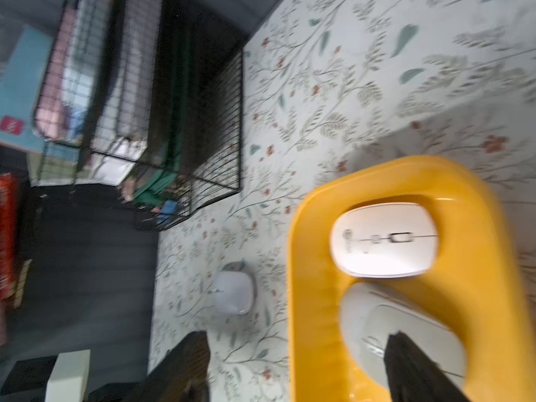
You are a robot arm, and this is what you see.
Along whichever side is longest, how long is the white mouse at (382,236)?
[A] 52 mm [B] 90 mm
B
